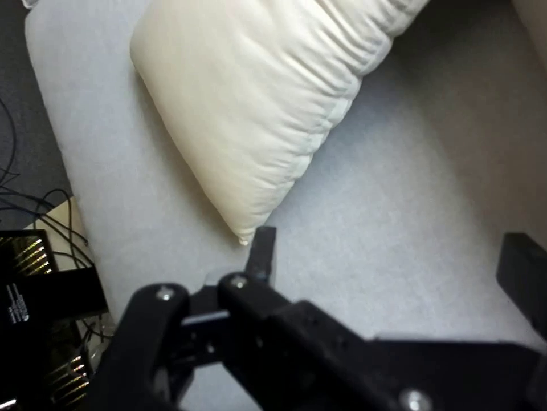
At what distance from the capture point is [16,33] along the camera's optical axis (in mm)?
1389

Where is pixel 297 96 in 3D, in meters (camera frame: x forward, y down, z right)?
(0.357, -0.094, 0.021)

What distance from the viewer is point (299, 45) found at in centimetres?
33.4

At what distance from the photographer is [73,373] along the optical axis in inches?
36.22

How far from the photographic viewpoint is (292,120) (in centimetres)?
37.3

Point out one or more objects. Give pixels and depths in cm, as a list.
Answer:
- pillow [253, 97]: 36.5 cm

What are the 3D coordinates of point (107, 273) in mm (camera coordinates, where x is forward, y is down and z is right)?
(597, 94, -228)

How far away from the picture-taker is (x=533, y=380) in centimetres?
7.2

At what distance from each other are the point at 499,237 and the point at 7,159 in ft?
4.751

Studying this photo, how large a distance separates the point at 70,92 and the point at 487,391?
676 millimetres

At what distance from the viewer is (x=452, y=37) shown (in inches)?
16.59

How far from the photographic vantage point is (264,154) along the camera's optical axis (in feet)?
1.312

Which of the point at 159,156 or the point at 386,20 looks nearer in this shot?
the point at 386,20

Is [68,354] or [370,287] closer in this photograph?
[370,287]

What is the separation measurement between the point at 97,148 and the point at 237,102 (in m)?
0.321

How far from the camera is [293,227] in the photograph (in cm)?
49.5

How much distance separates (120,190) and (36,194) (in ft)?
2.896

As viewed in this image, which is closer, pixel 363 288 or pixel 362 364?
pixel 362 364
